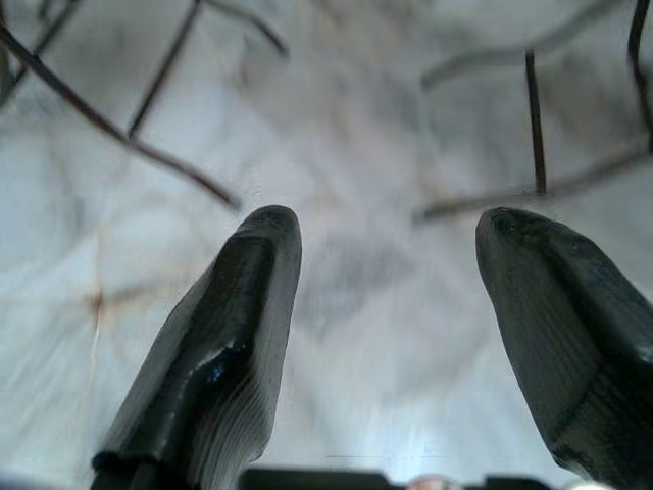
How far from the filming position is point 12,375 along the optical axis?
696mm

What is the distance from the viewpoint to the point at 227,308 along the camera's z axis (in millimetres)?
59

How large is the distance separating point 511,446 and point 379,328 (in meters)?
0.29

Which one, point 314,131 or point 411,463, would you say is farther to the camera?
point 314,131

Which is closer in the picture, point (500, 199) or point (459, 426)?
point (459, 426)

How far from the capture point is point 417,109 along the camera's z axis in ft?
3.29

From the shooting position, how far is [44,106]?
3.061 feet

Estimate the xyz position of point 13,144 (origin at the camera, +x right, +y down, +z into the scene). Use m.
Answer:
(-0.676, -0.201, 0.888)

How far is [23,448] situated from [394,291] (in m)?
0.66

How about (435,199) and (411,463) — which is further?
(435,199)

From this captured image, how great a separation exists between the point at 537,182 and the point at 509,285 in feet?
2.48

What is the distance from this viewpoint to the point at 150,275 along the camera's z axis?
79.4cm

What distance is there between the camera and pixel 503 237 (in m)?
0.08

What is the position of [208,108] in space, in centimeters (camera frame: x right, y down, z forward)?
(-27.4, -29.8, 95.4)

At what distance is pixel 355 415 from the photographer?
69.0 cm

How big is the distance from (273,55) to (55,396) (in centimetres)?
87.7

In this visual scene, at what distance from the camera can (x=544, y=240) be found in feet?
0.24
